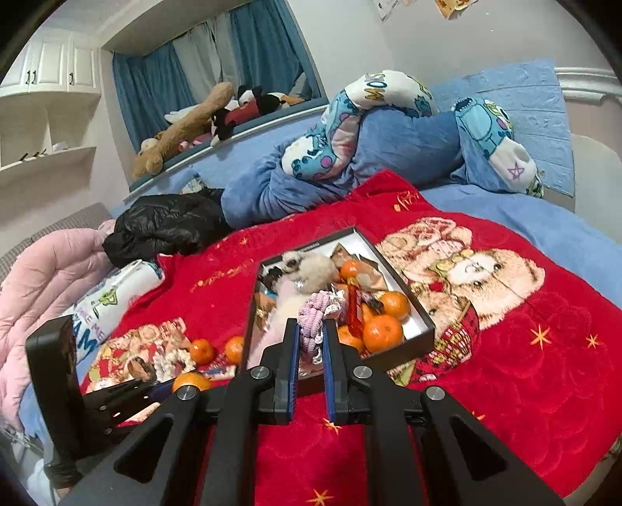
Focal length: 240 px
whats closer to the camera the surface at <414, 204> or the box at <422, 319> box at <422, 319>
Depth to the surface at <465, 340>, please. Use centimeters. 20.6
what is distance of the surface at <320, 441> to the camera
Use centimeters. 17.5
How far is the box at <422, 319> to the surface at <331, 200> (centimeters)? 65.5
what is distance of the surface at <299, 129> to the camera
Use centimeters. 121.9
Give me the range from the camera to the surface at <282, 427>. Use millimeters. 201
